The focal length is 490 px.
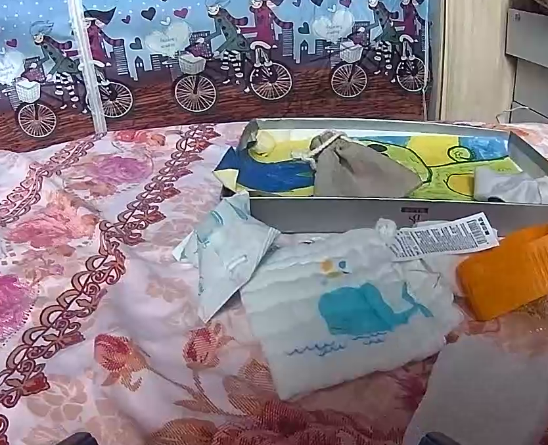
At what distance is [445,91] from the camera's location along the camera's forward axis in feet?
3.948

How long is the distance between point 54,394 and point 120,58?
92.8cm

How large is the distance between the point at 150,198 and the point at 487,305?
34.5cm

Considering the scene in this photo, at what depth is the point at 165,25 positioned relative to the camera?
3.308 ft

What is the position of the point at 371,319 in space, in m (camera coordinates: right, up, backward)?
(0.057, -0.055, -0.280)

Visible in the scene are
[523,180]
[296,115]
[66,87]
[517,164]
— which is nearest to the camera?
[523,180]

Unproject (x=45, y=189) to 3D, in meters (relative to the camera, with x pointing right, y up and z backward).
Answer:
(-0.263, 0.047, -0.527)

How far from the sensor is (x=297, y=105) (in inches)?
45.47

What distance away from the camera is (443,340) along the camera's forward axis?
0.275 meters

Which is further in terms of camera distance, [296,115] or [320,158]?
[296,115]

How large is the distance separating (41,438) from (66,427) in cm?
1.6

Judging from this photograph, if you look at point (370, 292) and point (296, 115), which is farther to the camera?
point (296, 115)

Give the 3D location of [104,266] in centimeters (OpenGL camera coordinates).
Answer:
(-13.7, -3.3, -38.1)

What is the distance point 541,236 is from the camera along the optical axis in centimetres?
31.1

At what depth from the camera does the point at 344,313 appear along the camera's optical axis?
0.936 ft

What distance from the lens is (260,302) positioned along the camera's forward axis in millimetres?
304

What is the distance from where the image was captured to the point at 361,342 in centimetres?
26.8

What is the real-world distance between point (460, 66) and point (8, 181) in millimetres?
1081

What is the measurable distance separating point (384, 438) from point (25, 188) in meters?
0.496

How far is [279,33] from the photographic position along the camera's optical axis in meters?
1.066

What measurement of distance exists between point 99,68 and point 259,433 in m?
0.997

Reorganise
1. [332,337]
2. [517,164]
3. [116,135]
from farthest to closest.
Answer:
1. [116,135]
2. [517,164]
3. [332,337]
